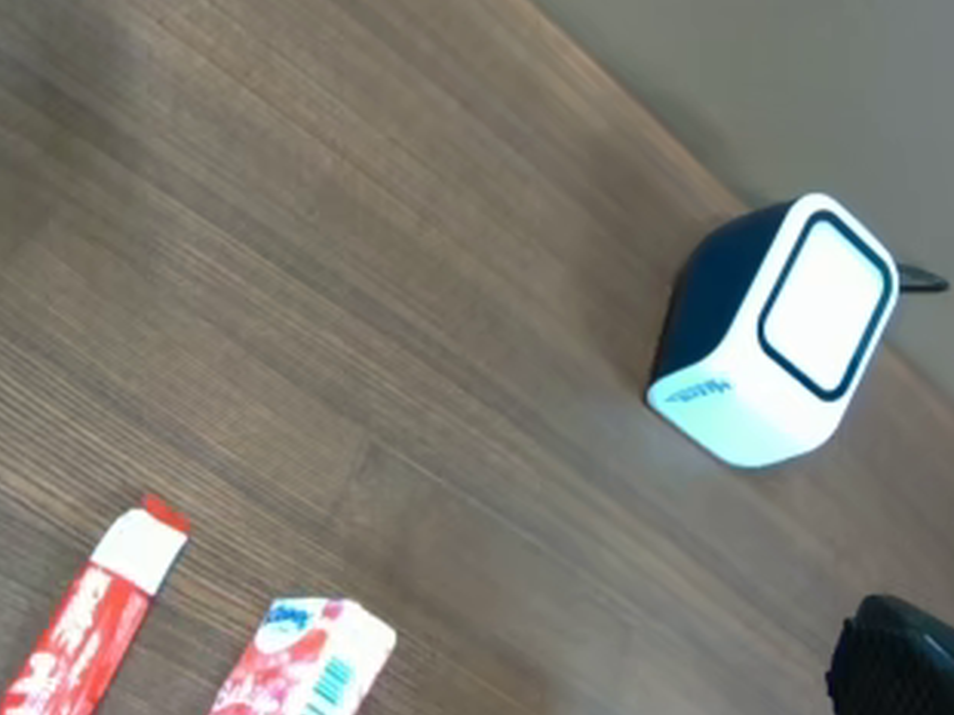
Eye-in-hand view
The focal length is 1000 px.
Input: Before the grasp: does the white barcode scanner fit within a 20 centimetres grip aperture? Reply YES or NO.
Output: YES
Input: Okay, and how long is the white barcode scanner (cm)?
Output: approximately 14.2 centimetres
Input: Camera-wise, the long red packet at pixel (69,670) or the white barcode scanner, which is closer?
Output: the long red packet
